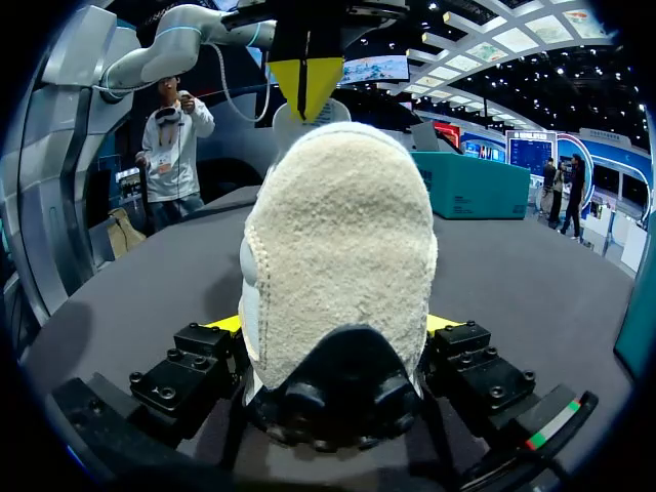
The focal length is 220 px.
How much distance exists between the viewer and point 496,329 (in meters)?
0.12

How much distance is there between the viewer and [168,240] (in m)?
0.31

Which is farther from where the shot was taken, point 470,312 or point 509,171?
point 509,171

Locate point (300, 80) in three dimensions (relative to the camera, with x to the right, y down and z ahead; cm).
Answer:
(-1.8, -8.7, 9.8)

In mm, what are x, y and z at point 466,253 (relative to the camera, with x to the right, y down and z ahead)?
(184, 24, 257)

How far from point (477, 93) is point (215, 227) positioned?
7405 mm

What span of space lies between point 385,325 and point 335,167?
0.151 feet

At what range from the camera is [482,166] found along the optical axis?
1.216 feet

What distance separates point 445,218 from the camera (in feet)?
1.37

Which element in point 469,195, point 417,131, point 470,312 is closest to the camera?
point 470,312

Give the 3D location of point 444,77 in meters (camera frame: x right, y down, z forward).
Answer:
(3.207, -4.565, 4.389)

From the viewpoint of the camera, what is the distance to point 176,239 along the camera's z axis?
31.5cm

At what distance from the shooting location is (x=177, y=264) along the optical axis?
0.23 metres

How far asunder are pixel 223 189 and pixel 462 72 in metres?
6.34

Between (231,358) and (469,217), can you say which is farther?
(469,217)

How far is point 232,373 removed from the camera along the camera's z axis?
69 mm

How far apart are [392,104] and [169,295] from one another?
2.92 metres

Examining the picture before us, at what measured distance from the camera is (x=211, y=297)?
17.5 centimetres

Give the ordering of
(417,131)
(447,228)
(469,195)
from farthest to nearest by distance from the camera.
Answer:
(417,131), (469,195), (447,228)

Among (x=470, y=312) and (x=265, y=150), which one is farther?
(x=265, y=150)

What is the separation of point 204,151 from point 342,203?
115.68 inches

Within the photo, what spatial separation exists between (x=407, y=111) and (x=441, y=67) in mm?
3855

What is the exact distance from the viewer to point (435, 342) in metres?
0.07
